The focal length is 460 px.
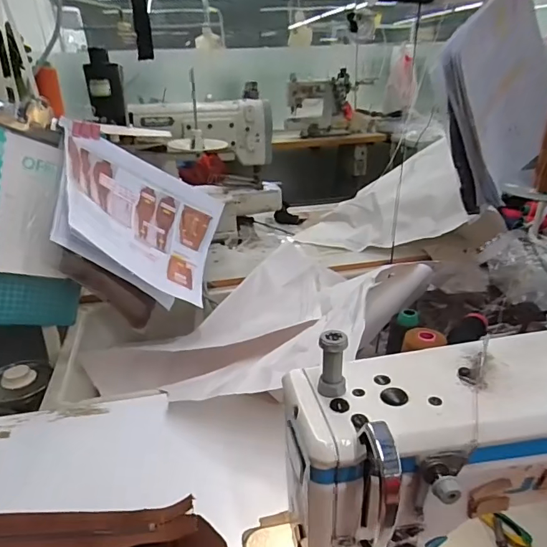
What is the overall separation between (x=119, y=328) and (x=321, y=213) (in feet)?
2.455

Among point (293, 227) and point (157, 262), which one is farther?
point (293, 227)

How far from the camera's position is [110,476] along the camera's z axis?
51.3 centimetres

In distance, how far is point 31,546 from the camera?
1.039ft

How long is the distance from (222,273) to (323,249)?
0.275 metres

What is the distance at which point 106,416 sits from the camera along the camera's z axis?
59.6 cm

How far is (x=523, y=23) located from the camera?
76.9 cm

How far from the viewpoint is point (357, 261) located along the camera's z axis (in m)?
1.079

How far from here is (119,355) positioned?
78.9cm

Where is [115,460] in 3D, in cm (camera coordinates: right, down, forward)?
(-19.1, 22.5, 53.1)

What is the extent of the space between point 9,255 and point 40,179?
12.0 cm

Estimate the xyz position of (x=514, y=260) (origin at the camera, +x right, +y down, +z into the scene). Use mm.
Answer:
(533, -27, 1009)

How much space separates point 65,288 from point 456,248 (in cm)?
84.6

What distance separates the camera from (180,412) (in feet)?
1.949

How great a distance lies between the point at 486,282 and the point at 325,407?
904 mm

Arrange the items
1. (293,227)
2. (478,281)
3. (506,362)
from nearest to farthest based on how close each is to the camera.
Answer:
(506,362) → (478,281) → (293,227)

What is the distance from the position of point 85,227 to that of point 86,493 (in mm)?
335

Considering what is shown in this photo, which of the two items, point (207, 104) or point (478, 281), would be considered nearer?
point (478, 281)

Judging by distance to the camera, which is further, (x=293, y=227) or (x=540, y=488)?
(x=293, y=227)

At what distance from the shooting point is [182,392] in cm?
62.2

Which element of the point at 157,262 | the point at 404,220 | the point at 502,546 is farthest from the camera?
the point at 404,220

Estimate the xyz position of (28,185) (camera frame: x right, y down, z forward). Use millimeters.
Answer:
(-353, -124, 684)

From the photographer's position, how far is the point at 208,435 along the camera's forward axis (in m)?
0.559
